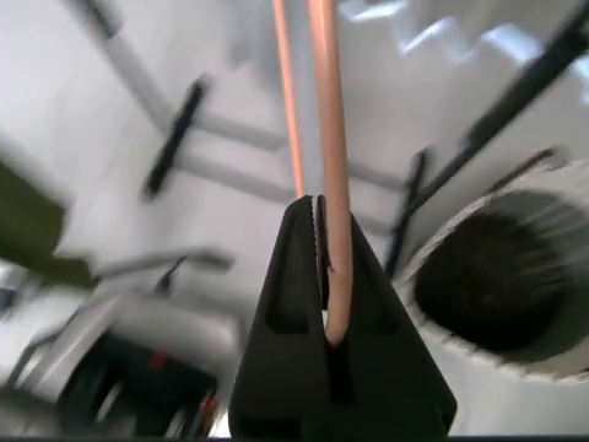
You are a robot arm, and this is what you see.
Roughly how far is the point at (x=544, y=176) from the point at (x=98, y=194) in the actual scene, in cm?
~114.2 cm

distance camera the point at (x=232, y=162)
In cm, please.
~118.3 cm

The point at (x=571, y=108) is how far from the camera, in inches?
~48.6 in

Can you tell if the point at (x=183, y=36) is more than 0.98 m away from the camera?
Yes

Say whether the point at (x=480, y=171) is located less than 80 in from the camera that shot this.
Yes

